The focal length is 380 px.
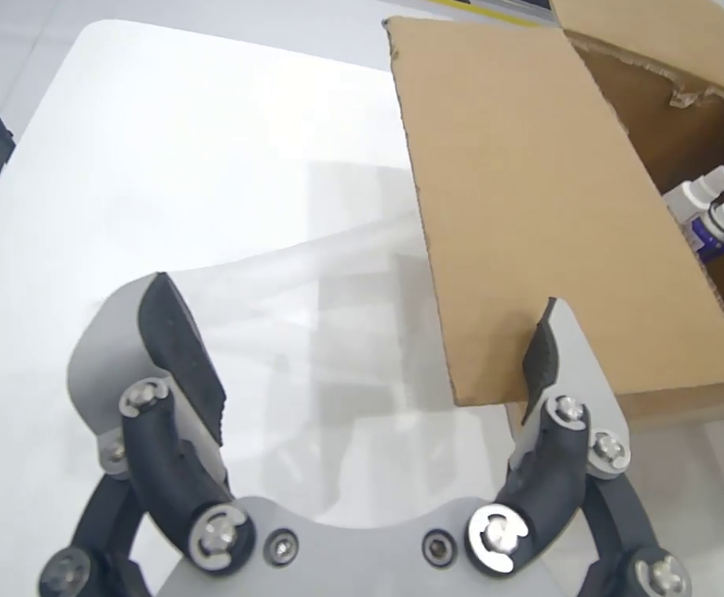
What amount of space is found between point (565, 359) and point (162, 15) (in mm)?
1846

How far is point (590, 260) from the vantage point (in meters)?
0.144

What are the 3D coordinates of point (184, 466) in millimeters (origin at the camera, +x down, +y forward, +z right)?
(33, 74, -35)

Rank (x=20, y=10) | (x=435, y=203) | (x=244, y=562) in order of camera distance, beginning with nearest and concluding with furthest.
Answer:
(x=244, y=562) → (x=435, y=203) → (x=20, y=10)

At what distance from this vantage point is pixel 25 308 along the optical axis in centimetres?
22.4

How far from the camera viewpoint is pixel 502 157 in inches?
6.49

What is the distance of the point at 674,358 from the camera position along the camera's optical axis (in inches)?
5.08

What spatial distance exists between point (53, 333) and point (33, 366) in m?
0.022

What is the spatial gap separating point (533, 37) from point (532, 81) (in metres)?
0.051

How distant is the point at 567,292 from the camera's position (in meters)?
0.137

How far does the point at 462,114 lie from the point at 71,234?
0.870ft

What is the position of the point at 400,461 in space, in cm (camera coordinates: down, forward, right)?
(10.4, 24.2, 2.5)

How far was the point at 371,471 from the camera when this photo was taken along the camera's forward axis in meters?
0.235

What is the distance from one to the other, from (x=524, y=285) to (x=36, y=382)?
26.2 cm

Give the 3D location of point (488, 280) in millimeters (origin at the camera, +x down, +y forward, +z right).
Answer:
(-7, 137, 46)

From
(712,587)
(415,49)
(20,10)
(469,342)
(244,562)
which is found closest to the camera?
(244,562)

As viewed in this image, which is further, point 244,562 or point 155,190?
point 155,190

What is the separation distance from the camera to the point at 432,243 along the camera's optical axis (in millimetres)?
143

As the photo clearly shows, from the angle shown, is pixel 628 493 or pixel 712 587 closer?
pixel 628 493

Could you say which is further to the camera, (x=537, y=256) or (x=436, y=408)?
(x=436, y=408)

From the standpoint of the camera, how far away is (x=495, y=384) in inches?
4.75

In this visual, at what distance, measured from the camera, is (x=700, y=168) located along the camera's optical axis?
331 millimetres

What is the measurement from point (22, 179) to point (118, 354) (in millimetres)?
280
